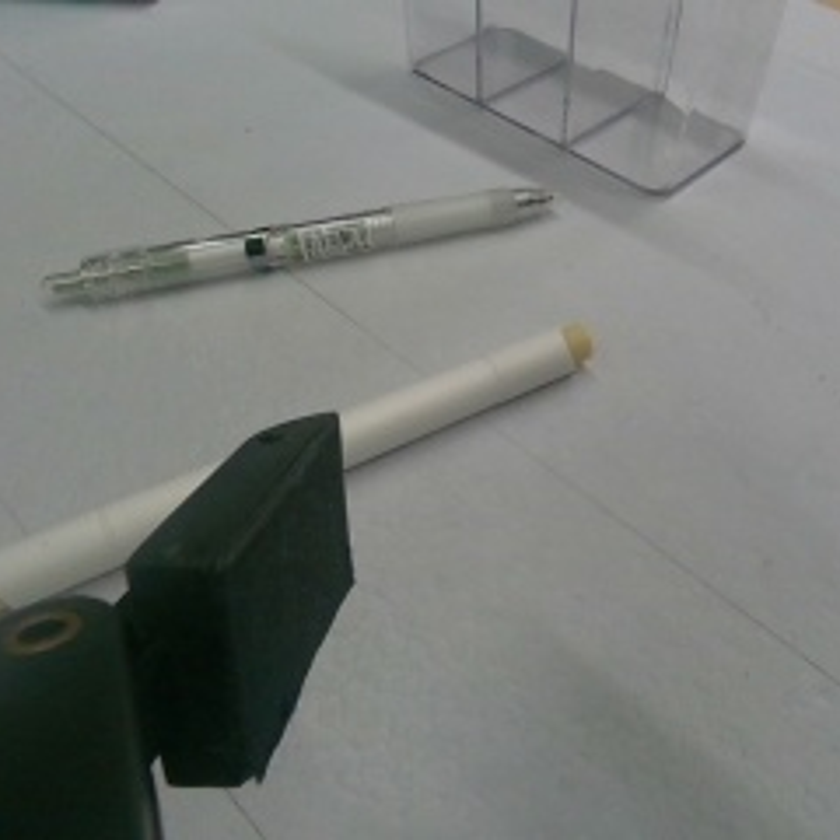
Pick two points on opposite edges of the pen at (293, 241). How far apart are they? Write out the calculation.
Actual size ≈ 14.8 cm
Edge pixels: (47, 286), (550, 196)
Size in the image = √((550 − 47)² + (286 − 196)²) = 511 px
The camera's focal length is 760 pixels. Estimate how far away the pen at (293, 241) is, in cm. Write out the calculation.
Depth = focal length × actual size / size in the image = 760 × 14.8 / 511 = 22.0 cm
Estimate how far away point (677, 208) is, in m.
0.253
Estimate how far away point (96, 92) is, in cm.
28.3
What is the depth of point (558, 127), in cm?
26.6
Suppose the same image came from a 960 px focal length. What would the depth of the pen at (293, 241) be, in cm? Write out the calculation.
Depth = focal length × actual size / size in the image = 960 × 14.8 / 511 = 27.8 cm
